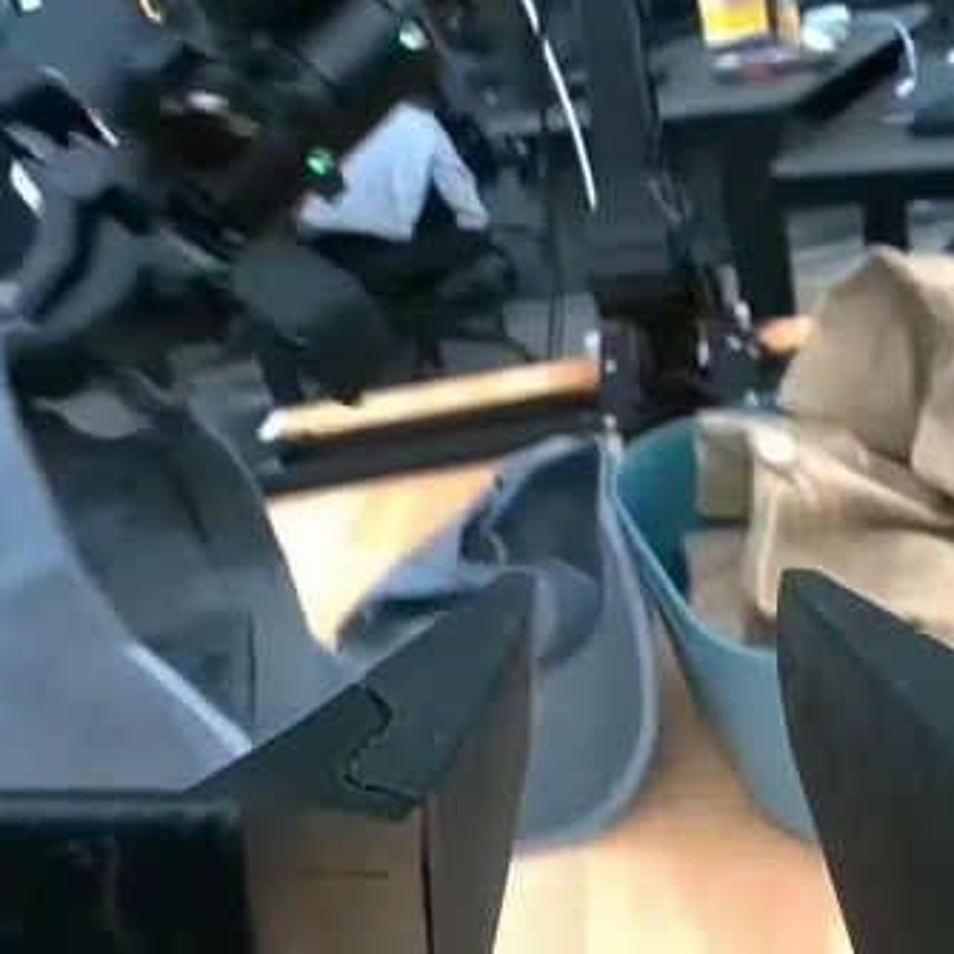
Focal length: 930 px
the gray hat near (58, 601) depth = 0.248 m
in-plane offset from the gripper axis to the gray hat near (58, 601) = Left by 0.151 m / down by 0.068 m
